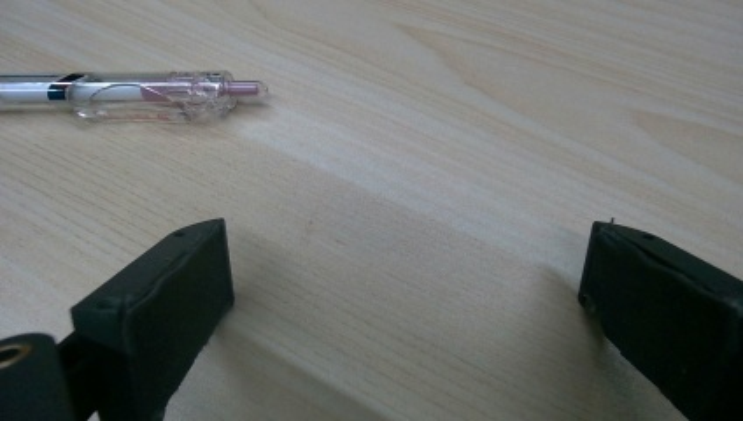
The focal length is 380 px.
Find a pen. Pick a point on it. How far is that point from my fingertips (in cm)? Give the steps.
Where the fingertips would meet: at (401, 232), depth ≈ 11.2 cm
Pen: at (132, 93), depth ≈ 11.9 cm
Ahead = object depth - fingertip depth = 11.9 - 11.2 = 0.7 cm
Right of the fingertips ≈ -8.4 cm
Down from the fingertips ≈ -4.3 cm
Straight-line distance = sqrt(ahead^2 + right^2 + down^2) = sqrt(0.7^2 + (-8.4)^2 + (-4.3)^2) = 9.5 cm
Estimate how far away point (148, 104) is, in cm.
12.0
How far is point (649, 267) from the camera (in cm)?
6.7
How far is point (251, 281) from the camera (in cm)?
10.1
